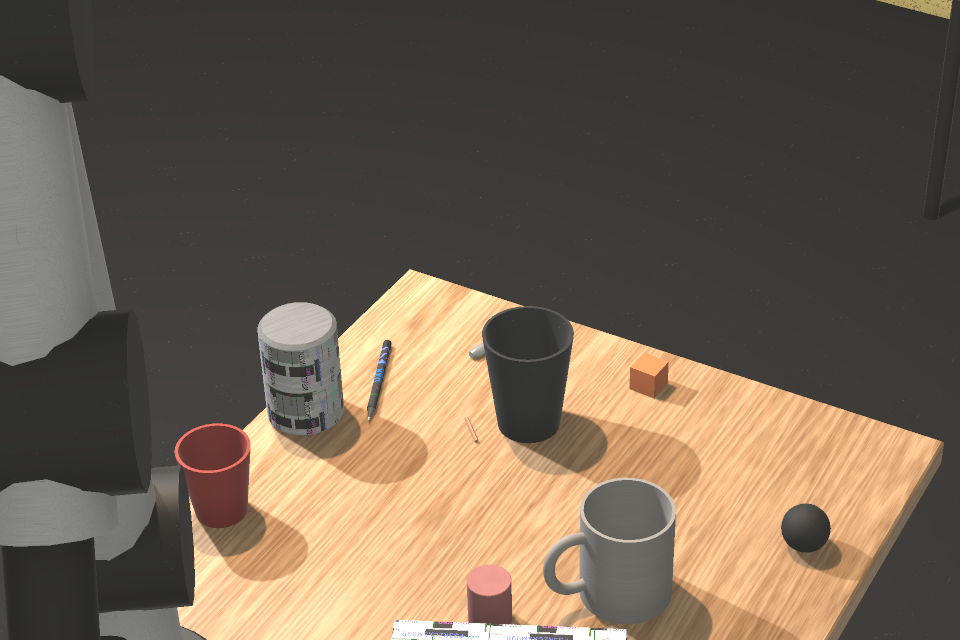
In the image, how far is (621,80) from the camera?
3.807 meters

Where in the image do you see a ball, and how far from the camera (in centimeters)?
(805,528), 164.3 centimeters

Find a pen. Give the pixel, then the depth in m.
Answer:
(378, 378), 1.868 m

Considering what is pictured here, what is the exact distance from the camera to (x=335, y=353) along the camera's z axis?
70.08 inches

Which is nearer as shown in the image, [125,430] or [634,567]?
[125,430]

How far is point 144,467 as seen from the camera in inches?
42.80

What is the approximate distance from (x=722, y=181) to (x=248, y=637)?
2.069 meters

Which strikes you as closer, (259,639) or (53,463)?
(53,463)

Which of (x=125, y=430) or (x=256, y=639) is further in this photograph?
(x=256, y=639)

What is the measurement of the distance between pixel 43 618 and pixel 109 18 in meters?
3.153

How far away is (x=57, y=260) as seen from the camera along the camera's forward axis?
3.440 ft

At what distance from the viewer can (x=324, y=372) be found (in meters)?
1.774

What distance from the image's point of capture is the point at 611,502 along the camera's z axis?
1623 mm

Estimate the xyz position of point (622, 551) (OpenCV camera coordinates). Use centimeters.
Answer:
(11.7, 19.0, 155.6)

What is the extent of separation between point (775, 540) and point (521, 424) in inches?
10.32

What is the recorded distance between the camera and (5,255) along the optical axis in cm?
103.6

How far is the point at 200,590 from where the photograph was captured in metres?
1.651

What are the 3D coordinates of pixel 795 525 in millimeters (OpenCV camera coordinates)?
(274, 178, 1646)

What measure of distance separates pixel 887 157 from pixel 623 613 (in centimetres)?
212.9
